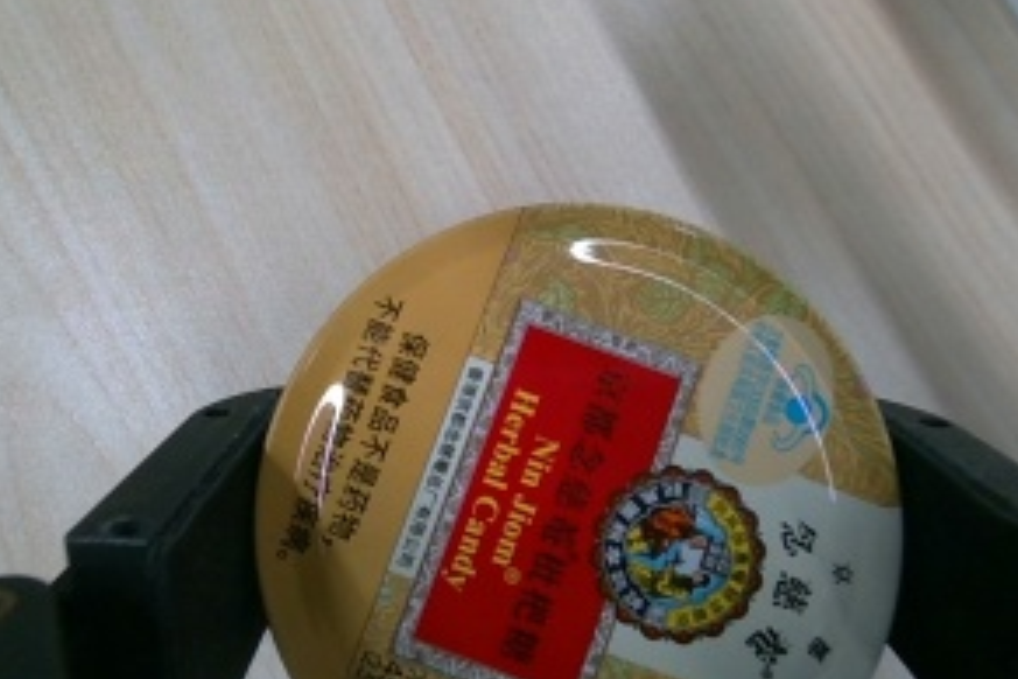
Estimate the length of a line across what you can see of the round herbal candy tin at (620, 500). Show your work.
Physical size: about 6.0 cm
Opposite edges: (260, 500), (897, 500)
Apparent size = 897 - 260 = 637 px
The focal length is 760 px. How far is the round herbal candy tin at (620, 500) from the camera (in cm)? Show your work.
Depth = focal length * physical size / apparent size = 760 * 6.0 / 637 = 7.2 cm
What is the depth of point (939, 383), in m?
0.116
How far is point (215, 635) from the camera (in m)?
0.070
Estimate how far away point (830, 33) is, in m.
0.125
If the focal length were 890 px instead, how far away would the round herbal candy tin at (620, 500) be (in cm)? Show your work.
Depth = focal length * physical size / apparent size = 890 * 6.0 / 637 = 8.4 cm
